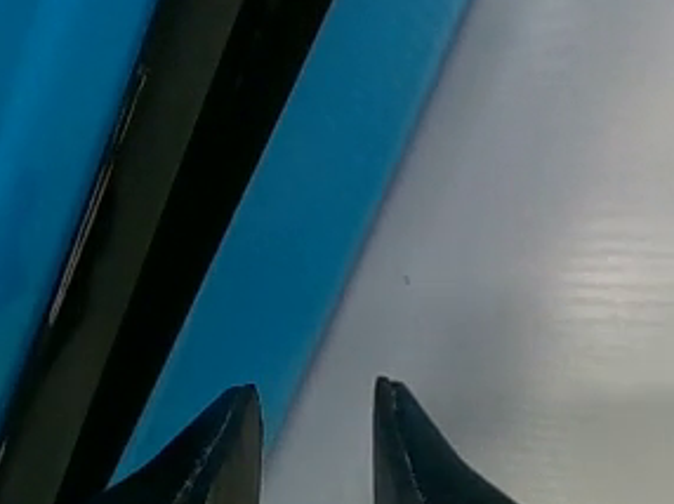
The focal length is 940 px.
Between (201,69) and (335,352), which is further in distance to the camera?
(335,352)

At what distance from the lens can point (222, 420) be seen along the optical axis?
12.5 centimetres

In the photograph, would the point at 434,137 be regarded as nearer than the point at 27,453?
No

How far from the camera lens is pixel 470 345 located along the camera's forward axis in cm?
25.4

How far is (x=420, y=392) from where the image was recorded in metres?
0.259

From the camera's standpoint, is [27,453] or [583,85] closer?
[27,453]

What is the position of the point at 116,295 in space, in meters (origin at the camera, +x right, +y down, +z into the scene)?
(-0.035, 0.007, 0.148)

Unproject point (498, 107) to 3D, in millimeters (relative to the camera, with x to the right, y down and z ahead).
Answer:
(44, -40, 256)

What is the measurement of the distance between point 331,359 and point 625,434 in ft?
0.282

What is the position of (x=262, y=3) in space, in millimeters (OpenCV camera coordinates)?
(-12, -39, 147)

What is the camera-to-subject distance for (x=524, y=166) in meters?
0.252

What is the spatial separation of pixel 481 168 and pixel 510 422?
70mm

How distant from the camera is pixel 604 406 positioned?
0.237 m

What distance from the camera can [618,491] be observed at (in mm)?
234

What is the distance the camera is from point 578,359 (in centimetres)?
24.1

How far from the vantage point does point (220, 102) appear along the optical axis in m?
0.149

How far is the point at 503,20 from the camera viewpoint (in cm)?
25.7

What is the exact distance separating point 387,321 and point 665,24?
10.8 centimetres

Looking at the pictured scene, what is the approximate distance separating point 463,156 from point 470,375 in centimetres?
6.1

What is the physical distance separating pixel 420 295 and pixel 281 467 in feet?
0.221
